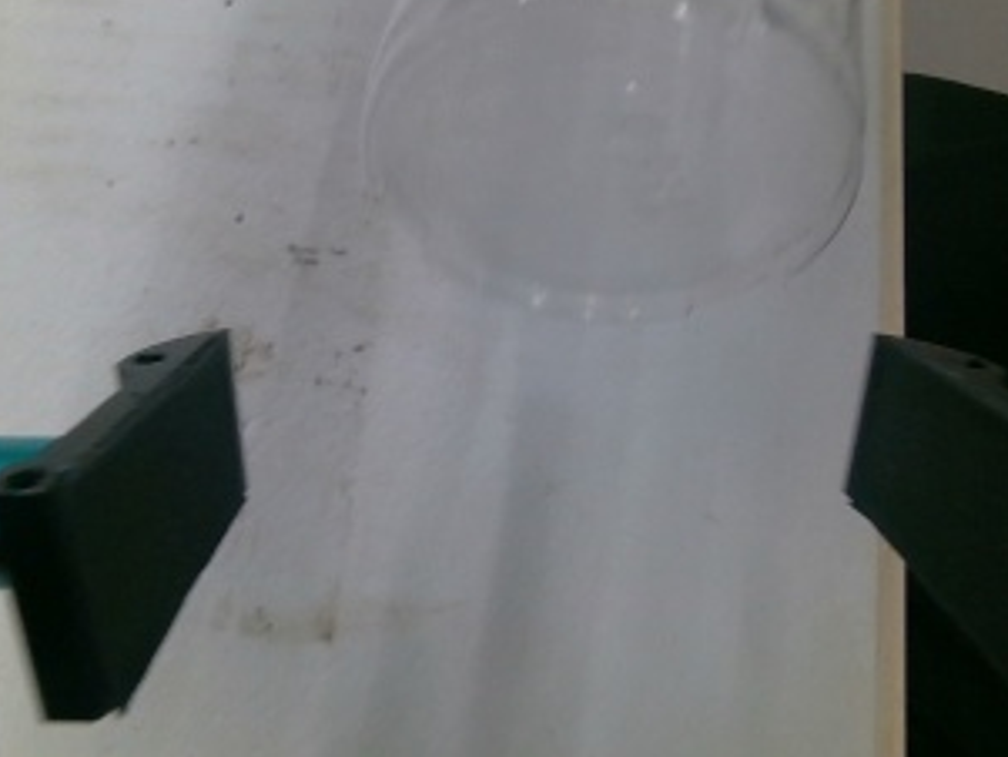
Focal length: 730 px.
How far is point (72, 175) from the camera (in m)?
0.20
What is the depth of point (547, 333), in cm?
20.0
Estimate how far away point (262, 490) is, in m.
0.19
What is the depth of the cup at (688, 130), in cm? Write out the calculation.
Actual size: about 15.1 cm
Edge pixels: (363, 130), (865, 130)
Size in pixels = 865 - 363 = 502 px
Distance = focal length * actual size / size in pixels = 730 * 15.1 / 502 = 22.0 cm
